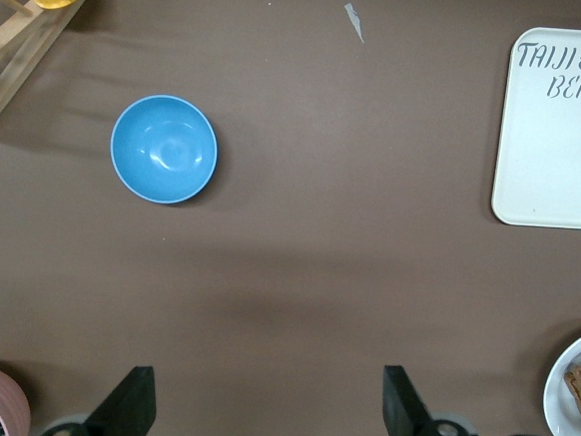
What's the distance between the surface at [477, 342] and the surface at [530, 417] (centimetres)? A rough figure will do. Tell me briefly.
Just about 15 cm.
Please estimate how far the surface at [213, 218] lies from the surface at [482, 203]. Report lengths in centimetres. A rough figure will do. Tell me briefly.
Around 38 cm.
Give me the depth of the surface at [213, 218]. Report lengths in centimetres. A rough figure will do. Tell me briefly.
Roughly 55 cm.
The surface at [120, 167] to the surface at [545, 175], how far (centimetres)? A rough figure will do. Answer in a sentence.
It's about 58 cm.
please estimate depth for the surface at [482, 203]
Report lengths in centimetres. A rough figure will do. Tell me briefly.
Looks like 55 cm.
